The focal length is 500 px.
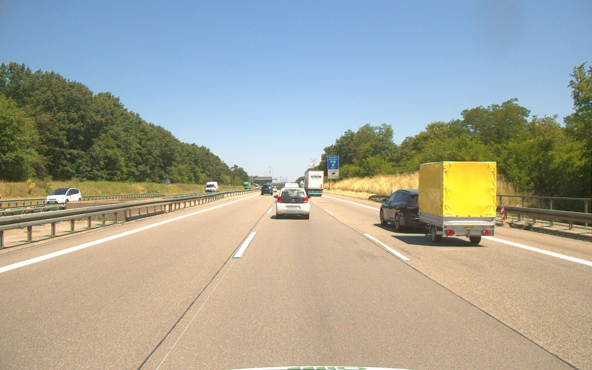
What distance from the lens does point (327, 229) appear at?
18018mm

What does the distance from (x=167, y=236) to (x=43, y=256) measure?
4559 millimetres

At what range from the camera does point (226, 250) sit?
1199cm

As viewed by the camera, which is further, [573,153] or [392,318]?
[573,153]

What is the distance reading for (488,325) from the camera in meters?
5.73

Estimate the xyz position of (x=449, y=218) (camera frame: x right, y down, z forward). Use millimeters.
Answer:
(3925, 907, 13142)

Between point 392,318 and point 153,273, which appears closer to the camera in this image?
point 392,318

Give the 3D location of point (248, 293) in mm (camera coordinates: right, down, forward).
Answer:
(-760, 1534, 7208)

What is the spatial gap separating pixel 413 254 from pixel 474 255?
141cm

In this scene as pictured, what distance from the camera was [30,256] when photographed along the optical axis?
10740 mm

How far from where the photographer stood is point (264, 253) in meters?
11.4

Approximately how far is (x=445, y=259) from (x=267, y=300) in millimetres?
5669

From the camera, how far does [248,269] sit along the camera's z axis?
917 cm

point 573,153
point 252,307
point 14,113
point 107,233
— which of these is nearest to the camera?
point 252,307

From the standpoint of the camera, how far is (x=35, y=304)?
21.0ft

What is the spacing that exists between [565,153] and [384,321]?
46.1 m

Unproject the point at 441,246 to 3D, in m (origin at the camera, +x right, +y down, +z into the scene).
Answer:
(3.77, 1.66, 13.36)

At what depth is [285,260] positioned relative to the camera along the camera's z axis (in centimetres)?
1044

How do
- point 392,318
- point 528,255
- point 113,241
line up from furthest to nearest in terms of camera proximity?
point 113,241, point 528,255, point 392,318

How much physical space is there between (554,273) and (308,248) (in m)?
5.55

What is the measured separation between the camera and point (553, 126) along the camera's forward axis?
188 feet

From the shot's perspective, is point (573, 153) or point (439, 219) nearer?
point (439, 219)

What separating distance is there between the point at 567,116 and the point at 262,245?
30032mm
